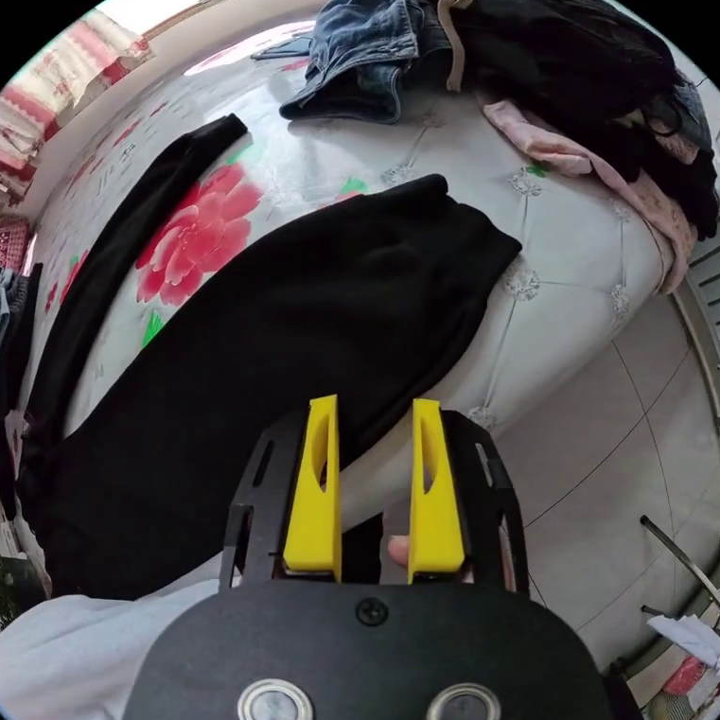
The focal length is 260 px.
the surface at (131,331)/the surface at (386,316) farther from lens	surface at (131,331)
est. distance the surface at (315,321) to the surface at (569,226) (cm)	24.2
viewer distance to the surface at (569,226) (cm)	18.5
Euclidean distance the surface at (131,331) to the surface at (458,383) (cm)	35.2
